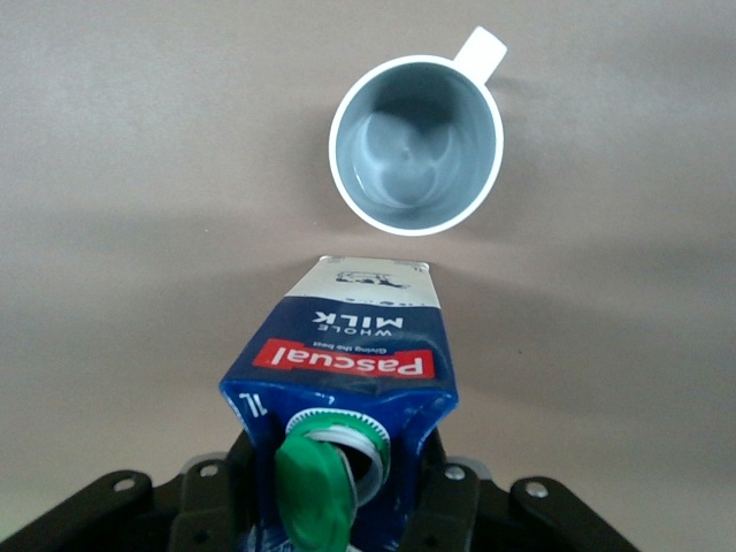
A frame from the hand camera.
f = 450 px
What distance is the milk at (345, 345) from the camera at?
15.0 cm.
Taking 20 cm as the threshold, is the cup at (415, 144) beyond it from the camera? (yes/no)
Yes.
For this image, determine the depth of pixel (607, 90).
28.4 cm.
